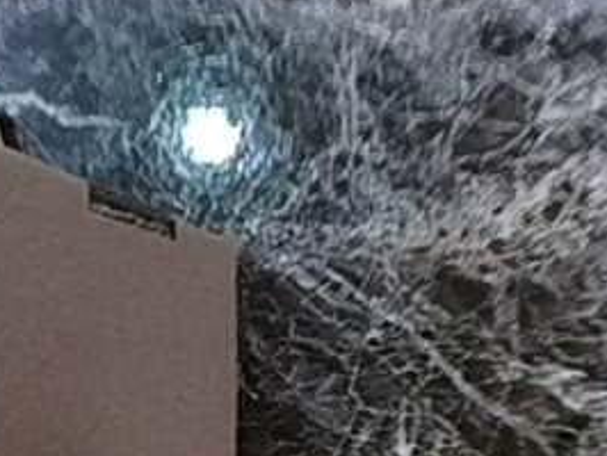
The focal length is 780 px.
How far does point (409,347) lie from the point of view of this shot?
16.2 cm
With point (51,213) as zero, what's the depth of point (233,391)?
5.9 cm
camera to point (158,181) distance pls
18.4 cm
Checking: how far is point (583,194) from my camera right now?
15.9 cm
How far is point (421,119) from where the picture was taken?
17.1 cm
